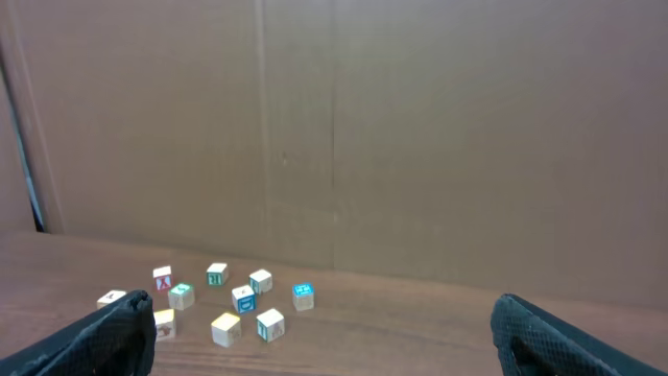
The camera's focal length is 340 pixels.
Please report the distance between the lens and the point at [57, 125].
0.846 m.
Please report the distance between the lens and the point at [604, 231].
0.544 m.
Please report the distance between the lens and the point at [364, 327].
0.521 m.
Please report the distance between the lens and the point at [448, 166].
0.585 m.
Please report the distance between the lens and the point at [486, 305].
0.569 m.
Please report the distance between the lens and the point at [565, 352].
0.067 m.
